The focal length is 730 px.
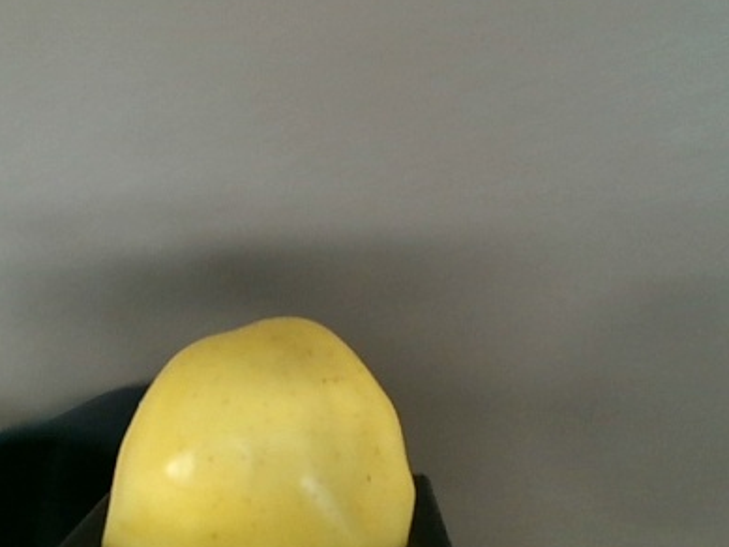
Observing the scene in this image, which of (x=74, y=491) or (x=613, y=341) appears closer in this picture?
(x=613, y=341)

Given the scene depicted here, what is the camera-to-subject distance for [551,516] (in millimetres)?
302

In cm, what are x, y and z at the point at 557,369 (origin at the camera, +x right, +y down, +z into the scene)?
(7.6, 3.8, 29.5)

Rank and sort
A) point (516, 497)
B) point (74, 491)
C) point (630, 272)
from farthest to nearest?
point (74, 491), point (516, 497), point (630, 272)

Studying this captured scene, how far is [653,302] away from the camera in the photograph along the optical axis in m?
0.283

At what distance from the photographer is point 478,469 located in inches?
12.07

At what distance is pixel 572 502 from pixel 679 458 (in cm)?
4.5

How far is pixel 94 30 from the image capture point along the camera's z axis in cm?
32.3

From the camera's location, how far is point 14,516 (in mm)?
327

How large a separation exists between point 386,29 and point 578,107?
82 millimetres

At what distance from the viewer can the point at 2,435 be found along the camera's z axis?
0.856 feet

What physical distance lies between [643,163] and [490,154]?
0.057 meters

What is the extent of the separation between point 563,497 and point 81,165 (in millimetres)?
258

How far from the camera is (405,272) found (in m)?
0.304

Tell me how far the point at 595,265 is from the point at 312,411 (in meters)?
0.181

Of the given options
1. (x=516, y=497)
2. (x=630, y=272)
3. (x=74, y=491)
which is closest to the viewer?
(x=630, y=272)

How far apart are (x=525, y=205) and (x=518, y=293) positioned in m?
0.035

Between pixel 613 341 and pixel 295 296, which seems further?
pixel 295 296

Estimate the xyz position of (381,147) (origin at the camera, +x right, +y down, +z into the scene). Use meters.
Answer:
(0.007, -0.052, 0.299)

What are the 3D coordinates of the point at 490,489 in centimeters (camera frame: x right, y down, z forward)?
(5.1, 8.9, 30.7)

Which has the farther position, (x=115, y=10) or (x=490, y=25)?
(x=115, y=10)

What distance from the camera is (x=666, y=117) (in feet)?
0.899

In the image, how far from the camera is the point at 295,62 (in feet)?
0.996
